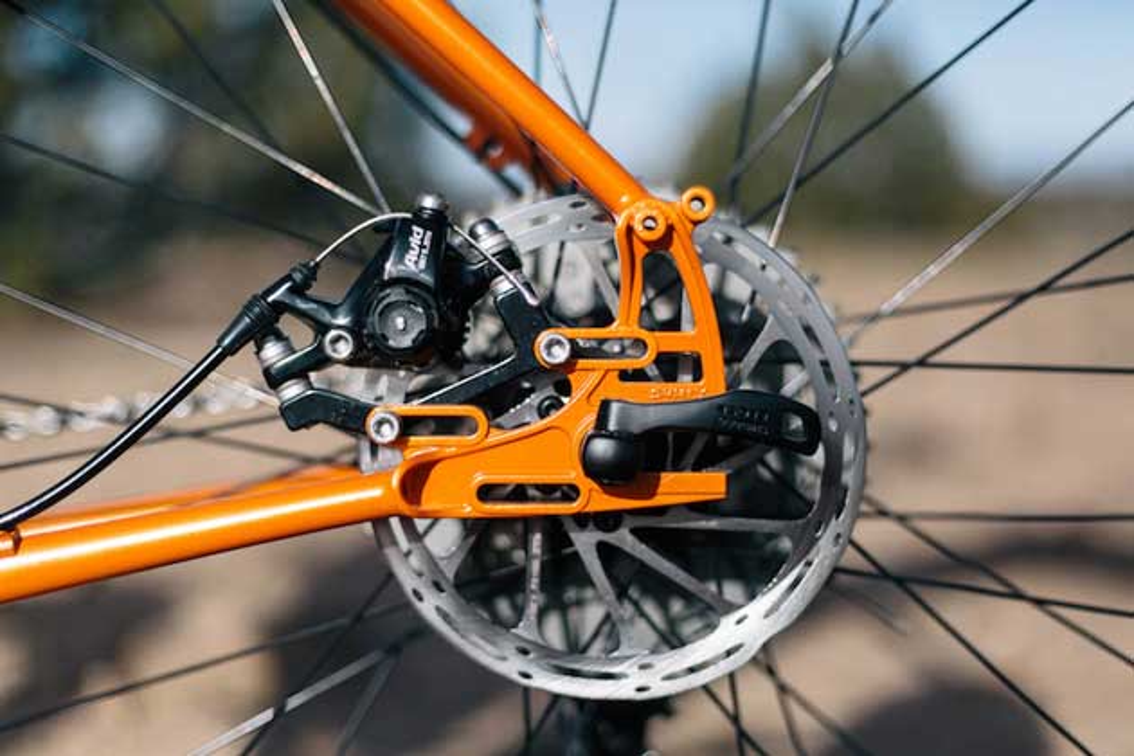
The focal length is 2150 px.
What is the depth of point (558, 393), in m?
0.674
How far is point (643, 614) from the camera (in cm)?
74.0
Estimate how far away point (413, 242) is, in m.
0.660
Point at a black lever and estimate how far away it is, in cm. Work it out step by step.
Pixel: (695, 414)
Opposite edges: (584, 445), (814, 413)
Span in pixels = sqrt((814 - 584)^2 + (445 - 413)^2) = 232 px
Actual span ≈ 7.1 cm
Depth = focal length * actual span / span in pixels = 2150 * 7.1 / 232 = 65.8 cm
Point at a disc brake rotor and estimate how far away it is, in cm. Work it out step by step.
Pixel: (656, 557)
Opposite edges: (533, 683), (803, 279)
Span in pixels = sqrt((803 - 533)^2 + (683 - 279)^2) = 486 px
Actual span ≈ 15.5 cm
Depth = focal length * actual span / span in pixels = 2150 * 15.5 / 486 = 68.6 cm
